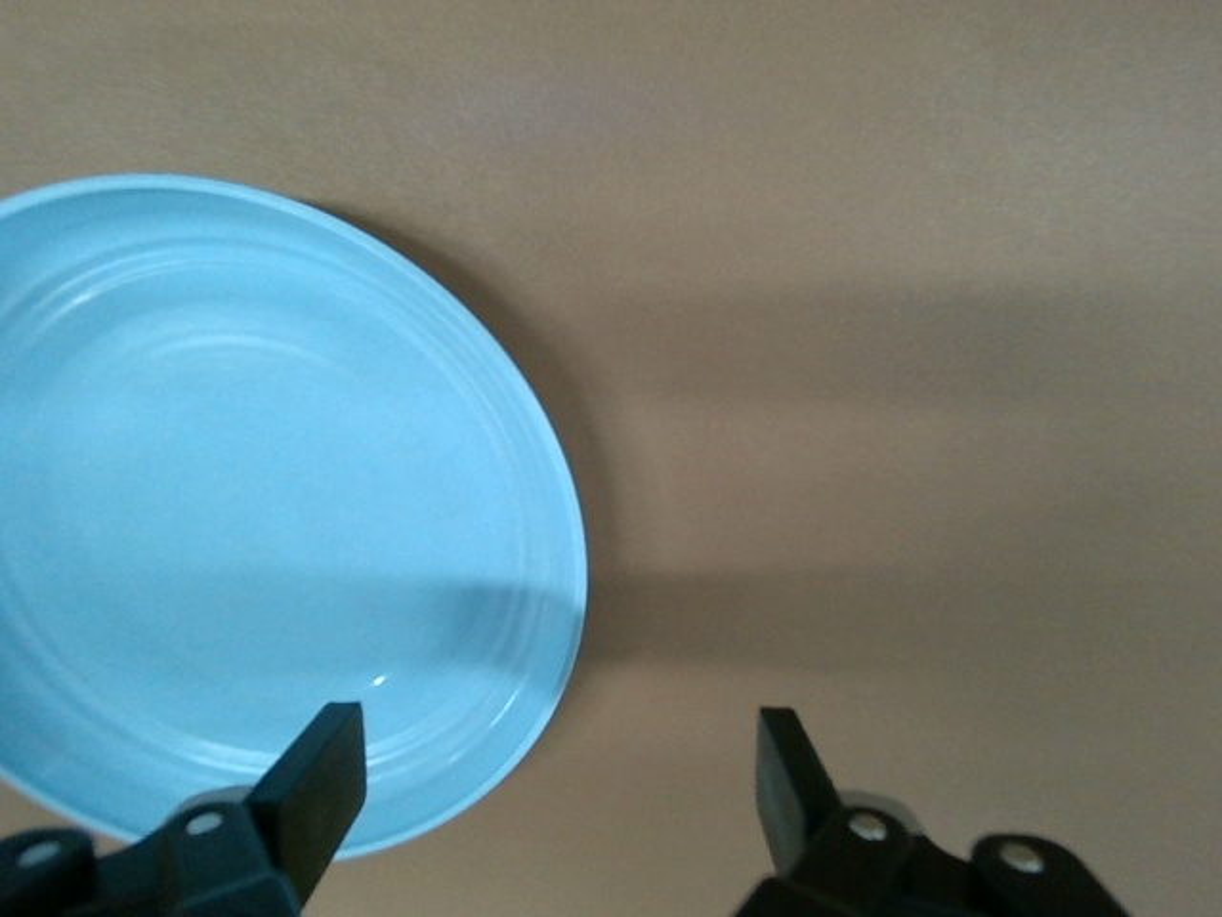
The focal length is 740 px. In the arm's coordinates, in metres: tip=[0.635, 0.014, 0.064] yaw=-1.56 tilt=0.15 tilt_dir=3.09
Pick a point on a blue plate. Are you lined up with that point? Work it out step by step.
Blue plate: at (287, 486)
Spot straight below the gripper: (576, 631)
Offset right in the image ≈ -0.082 m
Offset up in the image ≈ 0.040 m
Image right, in the arm's axes = (cos(yaw), sin(yaw)) = (cos(-1.56), sin(-1.56)) = (0.011, -1.000)
Image up, in the arm's axes = (-sin(yaw), cos(yaw)) = (1.000, 0.011)
Move = offset right · image right + offset up · image up = -0.082 · (0.011, -1.000) + 0.040 · (1.000, 0.011) = (0.039, 0.082) m
Goal = tip + move = (0.635, 0.014) + (0.039, 0.082) = (0.674, 0.096) m
Length of the move = √(0.039² + 0.082²) = 0.091 m
Lined up (within 0.02 m)? 0.091 ≥ 0.02, so no
